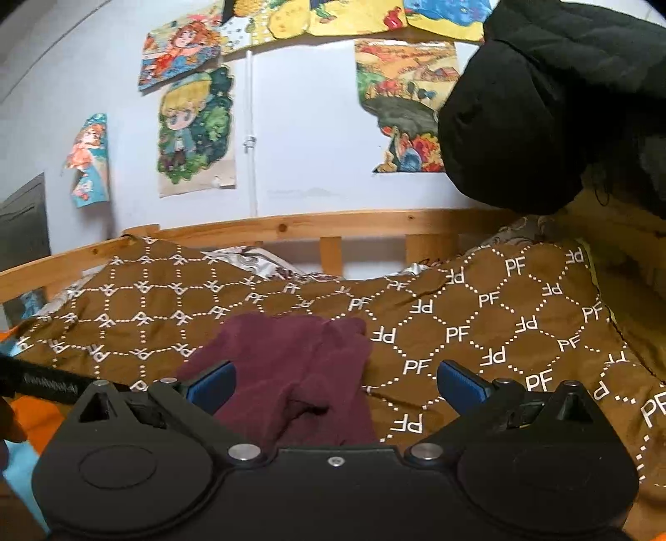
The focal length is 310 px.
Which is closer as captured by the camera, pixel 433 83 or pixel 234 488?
pixel 234 488

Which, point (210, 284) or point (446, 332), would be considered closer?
point (446, 332)

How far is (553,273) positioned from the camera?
38.6 centimetres

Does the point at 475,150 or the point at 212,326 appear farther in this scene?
the point at 212,326

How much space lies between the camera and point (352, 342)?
0.353m

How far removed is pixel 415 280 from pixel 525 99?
1.112ft

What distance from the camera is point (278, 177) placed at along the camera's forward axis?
0.739 metres

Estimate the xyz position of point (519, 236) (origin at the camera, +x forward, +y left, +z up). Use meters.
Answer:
(0.500, -0.336, 0.094)

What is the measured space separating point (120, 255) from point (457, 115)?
678 millimetres

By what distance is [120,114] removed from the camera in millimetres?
724

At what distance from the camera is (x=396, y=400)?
1.075 ft

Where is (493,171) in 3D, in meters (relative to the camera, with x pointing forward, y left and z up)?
(0.390, -0.227, 0.170)

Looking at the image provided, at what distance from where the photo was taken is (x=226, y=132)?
71.7cm

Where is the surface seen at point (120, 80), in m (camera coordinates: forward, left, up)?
(0.690, 0.742, 0.710)

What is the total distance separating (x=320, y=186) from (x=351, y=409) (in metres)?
0.590

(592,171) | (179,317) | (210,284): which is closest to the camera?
(592,171)

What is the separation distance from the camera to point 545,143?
12.76 inches

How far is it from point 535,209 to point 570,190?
7.1cm

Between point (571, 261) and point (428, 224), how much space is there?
339 mm

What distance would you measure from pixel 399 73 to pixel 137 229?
0.803 metres

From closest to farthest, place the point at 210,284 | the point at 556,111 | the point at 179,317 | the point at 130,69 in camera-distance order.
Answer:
1. the point at 556,111
2. the point at 179,317
3. the point at 210,284
4. the point at 130,69

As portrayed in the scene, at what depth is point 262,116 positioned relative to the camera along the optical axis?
0.699m

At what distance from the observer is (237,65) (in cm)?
66.0
